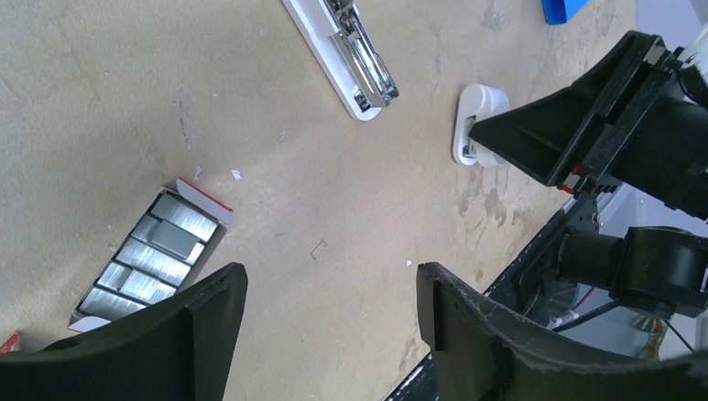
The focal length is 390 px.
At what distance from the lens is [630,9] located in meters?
0.54

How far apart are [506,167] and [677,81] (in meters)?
0.18

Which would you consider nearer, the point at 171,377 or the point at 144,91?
the point at 171,377

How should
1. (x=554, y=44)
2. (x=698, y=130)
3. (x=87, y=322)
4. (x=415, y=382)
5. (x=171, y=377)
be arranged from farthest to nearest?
(x=554, y=44) > (x=415, y=382) > (x=698, y=130) > (x=87, y=322) > (x=171, y=377)

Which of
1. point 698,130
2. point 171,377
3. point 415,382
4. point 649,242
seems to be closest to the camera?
point 171,377

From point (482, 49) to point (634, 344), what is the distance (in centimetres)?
70.1

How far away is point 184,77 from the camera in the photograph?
0.20 metres

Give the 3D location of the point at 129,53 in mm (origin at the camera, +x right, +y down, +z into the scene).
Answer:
(-105, -69, 184)

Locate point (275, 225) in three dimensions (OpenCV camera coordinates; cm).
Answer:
(-4.9, 1.6, 24.4)

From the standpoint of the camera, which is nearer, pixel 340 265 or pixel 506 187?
pixel 340 265

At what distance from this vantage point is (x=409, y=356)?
1.125 ft

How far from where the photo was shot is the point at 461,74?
0.33m

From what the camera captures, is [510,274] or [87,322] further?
[510,274]

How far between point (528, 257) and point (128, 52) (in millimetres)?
423

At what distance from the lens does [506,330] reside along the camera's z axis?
0.273 ft

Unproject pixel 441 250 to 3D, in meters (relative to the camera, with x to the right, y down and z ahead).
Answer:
(0.078, 0.045, 0.350)

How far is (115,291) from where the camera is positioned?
185 millimetres

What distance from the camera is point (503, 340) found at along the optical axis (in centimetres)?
7.7

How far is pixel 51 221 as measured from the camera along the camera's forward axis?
0.17m

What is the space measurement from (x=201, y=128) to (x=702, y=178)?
0.27m

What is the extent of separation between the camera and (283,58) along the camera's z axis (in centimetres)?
23.3

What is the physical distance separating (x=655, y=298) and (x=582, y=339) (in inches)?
8.58

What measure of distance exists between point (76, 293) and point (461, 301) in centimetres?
17.8
